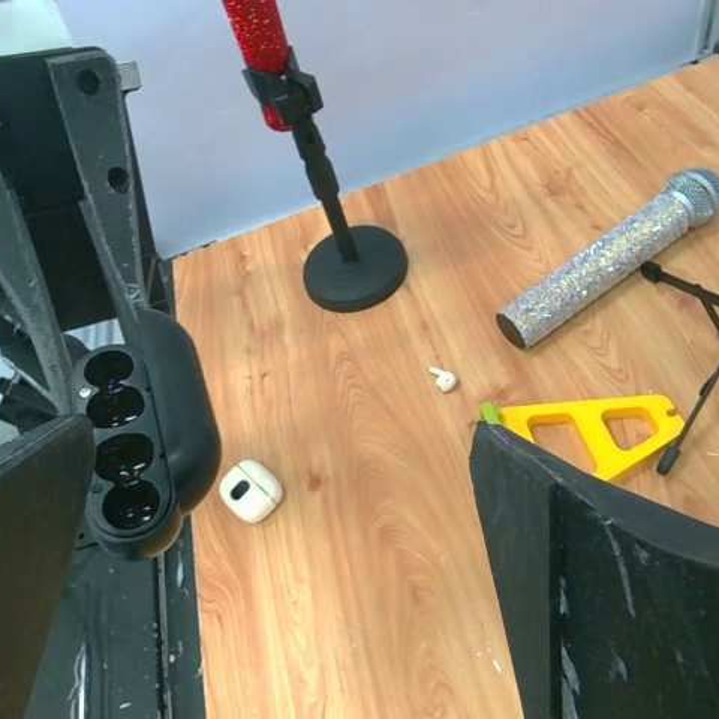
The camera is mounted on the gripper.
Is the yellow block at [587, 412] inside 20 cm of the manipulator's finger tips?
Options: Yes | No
No
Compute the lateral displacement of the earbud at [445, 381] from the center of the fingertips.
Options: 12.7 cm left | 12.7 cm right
12.7 cm right
